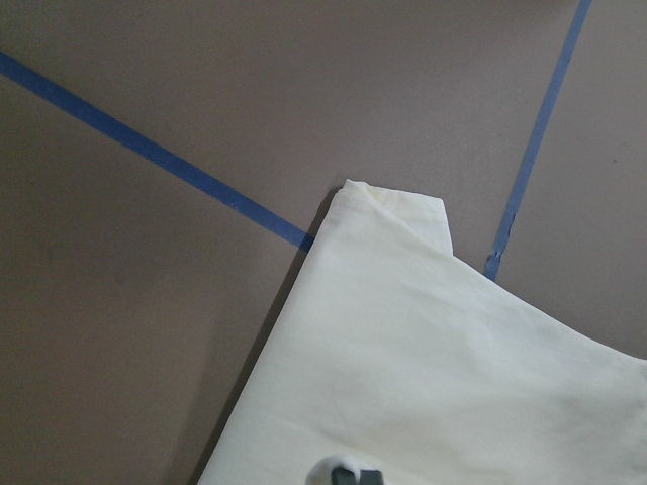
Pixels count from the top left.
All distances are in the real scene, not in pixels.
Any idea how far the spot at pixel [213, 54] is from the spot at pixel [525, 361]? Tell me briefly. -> Somewhere around 270 mm.
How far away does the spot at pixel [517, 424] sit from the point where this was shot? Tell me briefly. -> 293 mm or so.
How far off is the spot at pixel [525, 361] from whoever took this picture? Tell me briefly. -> 303 mm or so.
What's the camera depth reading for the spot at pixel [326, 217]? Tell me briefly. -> 275 mm.
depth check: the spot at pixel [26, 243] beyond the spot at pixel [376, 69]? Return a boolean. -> False
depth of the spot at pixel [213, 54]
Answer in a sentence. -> It's about 274 mm away.
